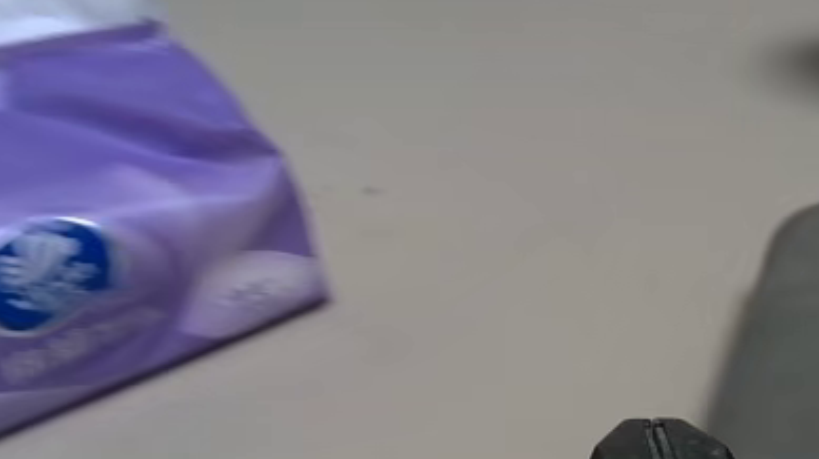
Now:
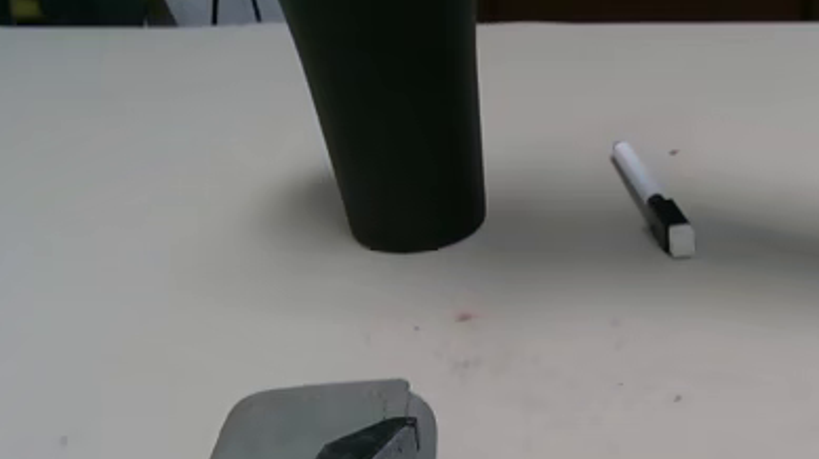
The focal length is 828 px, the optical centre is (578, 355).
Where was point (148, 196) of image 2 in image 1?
[637, 32]
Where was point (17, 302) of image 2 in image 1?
[524, 101]
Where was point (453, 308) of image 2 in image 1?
out of view
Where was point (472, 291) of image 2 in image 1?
out of view
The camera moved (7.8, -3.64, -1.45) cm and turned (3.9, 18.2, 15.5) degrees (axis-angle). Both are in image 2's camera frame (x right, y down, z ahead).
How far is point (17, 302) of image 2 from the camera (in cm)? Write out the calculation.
Match in image 1: (524, 101)
Lens distortion: too large to triangulate
Depth ≈ 33.1 cm
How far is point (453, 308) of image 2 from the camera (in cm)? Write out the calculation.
Match in image 1: out of view, so can't triangulate
Depth ≈ 30.8 cm
